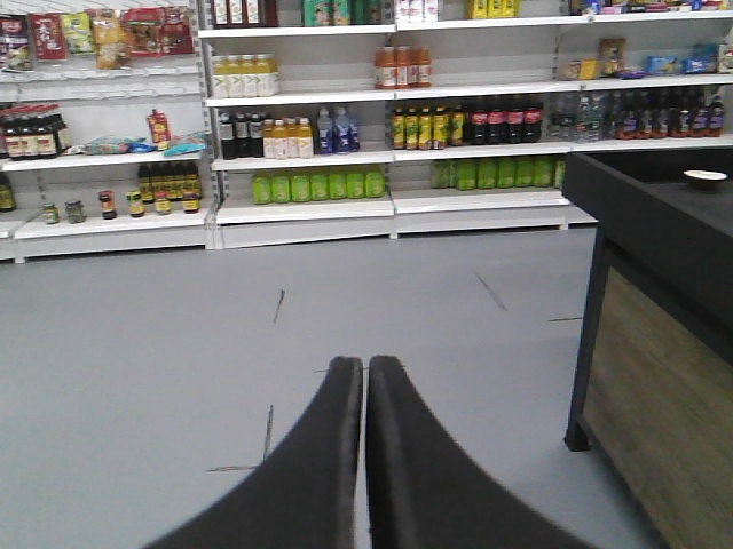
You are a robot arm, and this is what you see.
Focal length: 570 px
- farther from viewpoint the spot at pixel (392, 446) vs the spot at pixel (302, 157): spot at pixel (302, 157)
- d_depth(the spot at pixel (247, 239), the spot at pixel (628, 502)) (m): 1.61
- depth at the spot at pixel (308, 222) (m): 2.91
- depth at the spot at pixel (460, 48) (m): 3.04
